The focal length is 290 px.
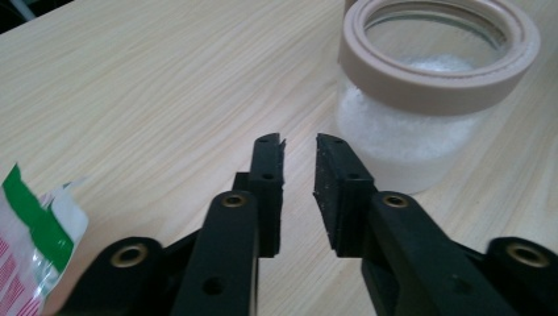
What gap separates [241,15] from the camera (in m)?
0.317

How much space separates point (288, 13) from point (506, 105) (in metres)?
0.221

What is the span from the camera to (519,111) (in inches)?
8.26

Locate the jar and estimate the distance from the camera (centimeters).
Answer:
[427,99], 11.1 centimeters

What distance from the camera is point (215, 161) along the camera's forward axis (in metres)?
0.209

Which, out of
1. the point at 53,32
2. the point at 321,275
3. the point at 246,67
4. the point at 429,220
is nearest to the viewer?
the point at 429,220

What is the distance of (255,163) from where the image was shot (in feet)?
0.296

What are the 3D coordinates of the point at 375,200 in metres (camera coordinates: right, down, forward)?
(0.025, 0.011, 0.075)

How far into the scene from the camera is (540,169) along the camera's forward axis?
0.183 m

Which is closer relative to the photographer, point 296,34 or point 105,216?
point 105,216

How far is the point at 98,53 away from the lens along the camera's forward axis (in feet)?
0.991

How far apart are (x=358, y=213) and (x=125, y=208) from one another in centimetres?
17.2

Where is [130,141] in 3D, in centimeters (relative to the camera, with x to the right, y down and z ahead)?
(-11.9, -1.3, 22.8)

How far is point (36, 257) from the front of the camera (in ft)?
0.353

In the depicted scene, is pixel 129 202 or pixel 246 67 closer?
pixel 129 202

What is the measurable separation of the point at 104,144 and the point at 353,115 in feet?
0.644

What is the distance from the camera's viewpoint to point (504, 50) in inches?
4.87

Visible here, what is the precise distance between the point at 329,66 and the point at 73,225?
8.70 inches
